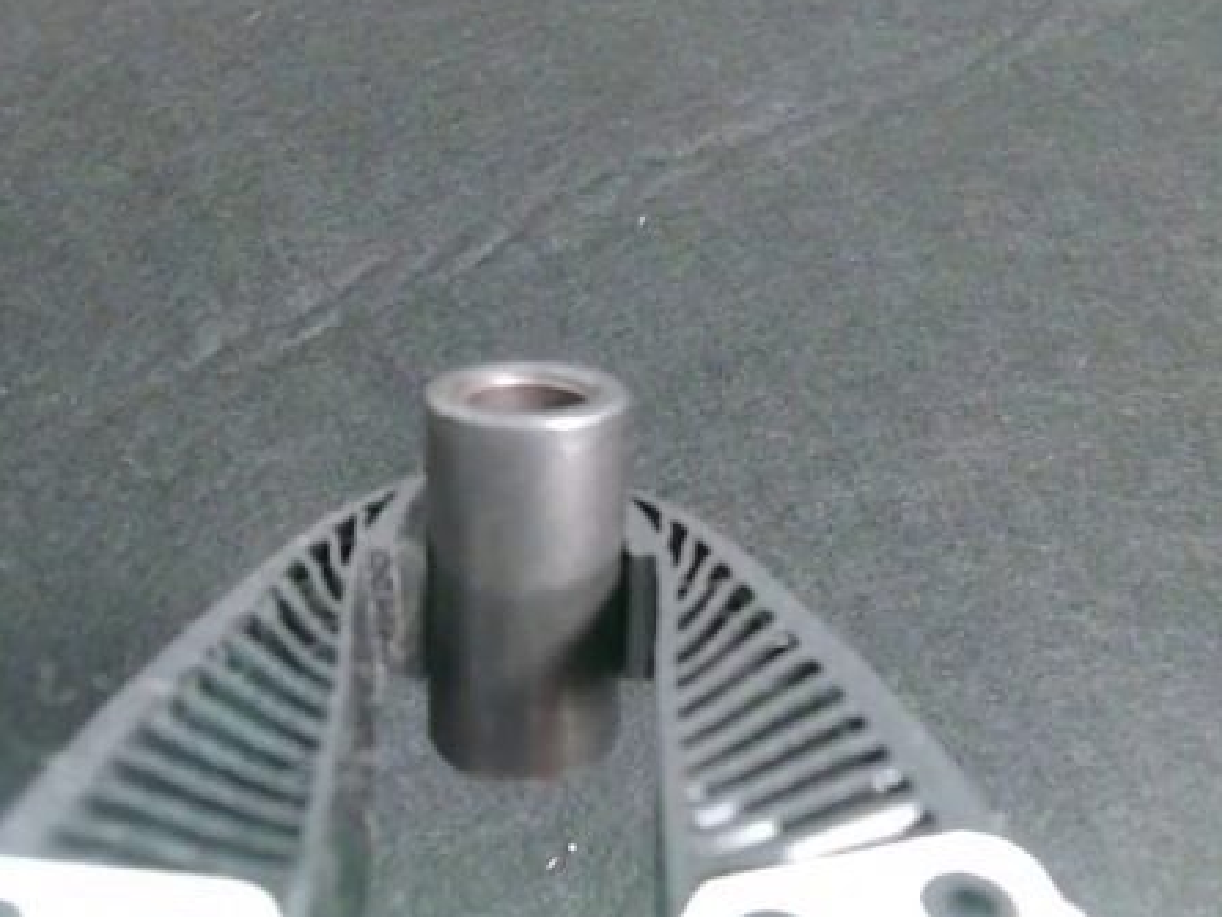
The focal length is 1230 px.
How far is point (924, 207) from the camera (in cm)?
27.9
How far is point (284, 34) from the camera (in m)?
0.29
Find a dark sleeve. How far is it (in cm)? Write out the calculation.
Position in the image: (523, 547)
Opposite edges: (527, 363), (527, 778)
Apparent size = 778 - 363 = 415 px
Actual size ≈ 4.1 cm
Distance from the camera = focal length * actual size / apparent size = 1230 * 4.1 / 415 = 12.2 cm
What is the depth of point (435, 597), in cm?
12.2
